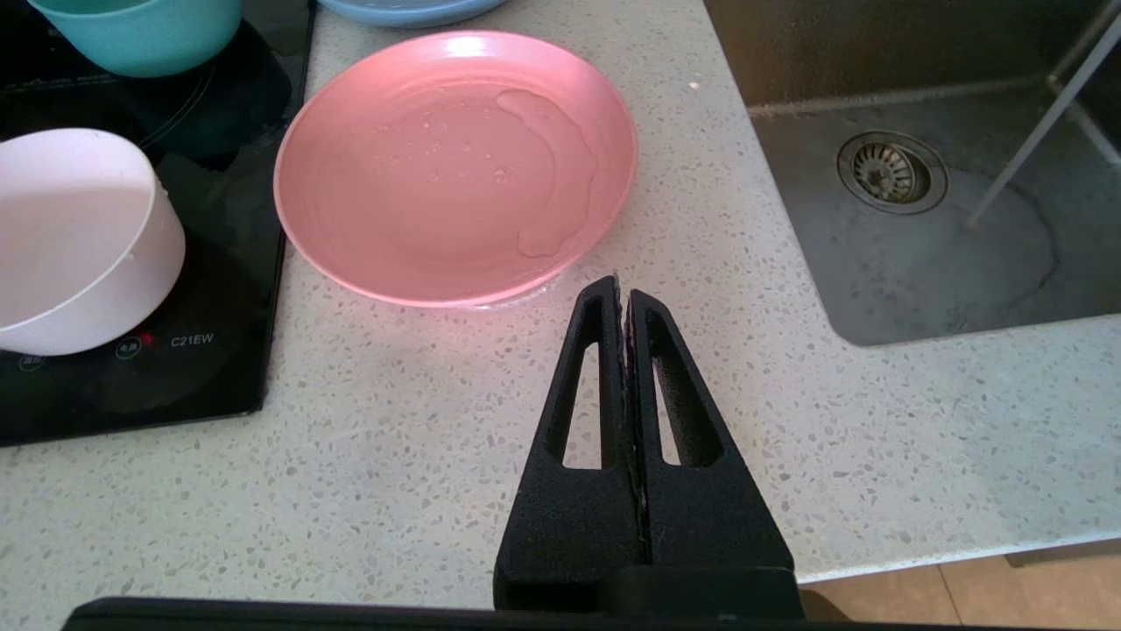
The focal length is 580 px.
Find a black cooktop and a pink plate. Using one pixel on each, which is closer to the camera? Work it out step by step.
Black cooktop: at (177, 373), depth ≈ 29.8 cm
Pink plate: at (457, 160), depth ≈ 35.0 cm
Compare the depths: 29.8 < 35.0
Answer: black cooktop
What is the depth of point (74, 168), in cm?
30.5
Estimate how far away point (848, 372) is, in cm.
29.2
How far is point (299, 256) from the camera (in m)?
0.34
